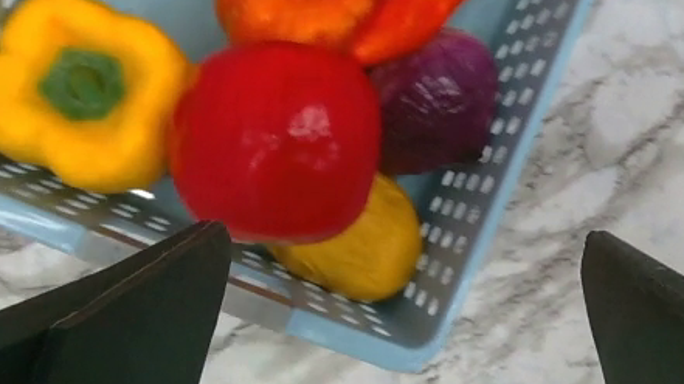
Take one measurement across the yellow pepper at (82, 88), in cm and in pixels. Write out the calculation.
Real span ≈ 6.1 cm
Edges: (48, 168), (116, 12)
Span in the image = sqrt((116 - 48)^2 + (168 - 12)^2) = 170 px
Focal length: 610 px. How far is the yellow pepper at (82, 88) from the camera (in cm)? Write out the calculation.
Depth = focal length * real span / span in the image = 610 * 6.1 / 170 = 21.9 cm
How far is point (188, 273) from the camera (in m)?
0.12
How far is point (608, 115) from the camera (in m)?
0.37
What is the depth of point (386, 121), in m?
0.26
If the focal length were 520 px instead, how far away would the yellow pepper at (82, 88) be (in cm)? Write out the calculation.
Depth = focal length * real span / span in the image = 520 * 6.1 / 170 = 18.7 cm
